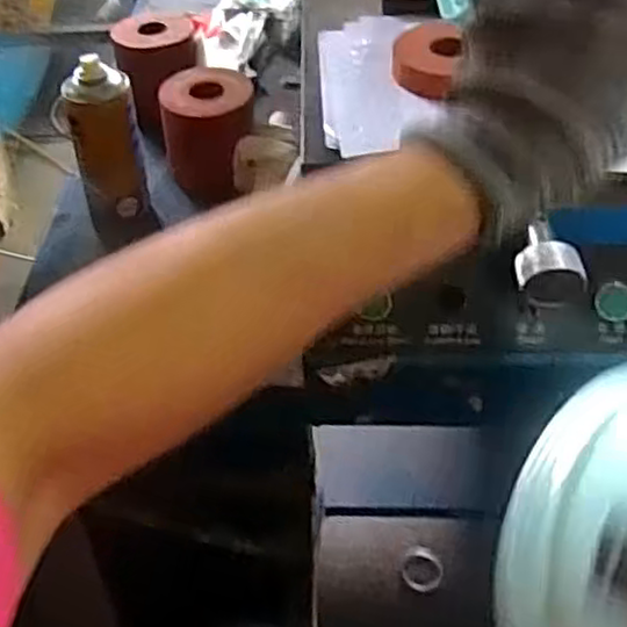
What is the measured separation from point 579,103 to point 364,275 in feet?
0.374

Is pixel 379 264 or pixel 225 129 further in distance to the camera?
pixel 225 129

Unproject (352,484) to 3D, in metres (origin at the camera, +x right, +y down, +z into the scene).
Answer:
(0.047, 0.215, 1.086)

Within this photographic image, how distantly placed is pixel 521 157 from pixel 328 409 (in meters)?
0.396

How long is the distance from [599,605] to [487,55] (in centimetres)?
22.5

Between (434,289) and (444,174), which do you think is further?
(434,289)

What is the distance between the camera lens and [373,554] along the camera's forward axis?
1274 mm

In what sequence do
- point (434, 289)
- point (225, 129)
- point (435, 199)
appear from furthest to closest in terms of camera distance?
1. point (225, 129)
2. point (434, 289)
3. point (435, 199)

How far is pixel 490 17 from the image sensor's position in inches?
13.16

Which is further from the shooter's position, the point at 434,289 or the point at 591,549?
the point at 434,289

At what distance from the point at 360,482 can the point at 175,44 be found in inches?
23.91

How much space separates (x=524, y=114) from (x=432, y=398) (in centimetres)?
36.8

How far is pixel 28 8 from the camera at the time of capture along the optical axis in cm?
255.2

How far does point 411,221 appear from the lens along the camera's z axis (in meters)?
0.319

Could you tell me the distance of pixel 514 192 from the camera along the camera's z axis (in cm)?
32.8

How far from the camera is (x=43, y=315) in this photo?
28.5 cm

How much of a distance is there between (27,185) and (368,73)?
5.095ft

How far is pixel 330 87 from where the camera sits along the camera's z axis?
2.261 feet

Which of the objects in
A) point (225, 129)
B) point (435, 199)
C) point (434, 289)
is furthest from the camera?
point (225, 129)

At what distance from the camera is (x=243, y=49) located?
105.0 centimetres

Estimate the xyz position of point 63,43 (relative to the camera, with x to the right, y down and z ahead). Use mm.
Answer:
(-793, -853, 2356)

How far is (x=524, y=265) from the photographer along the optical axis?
1.886ft

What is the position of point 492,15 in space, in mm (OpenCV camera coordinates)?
(78, -129, 333)
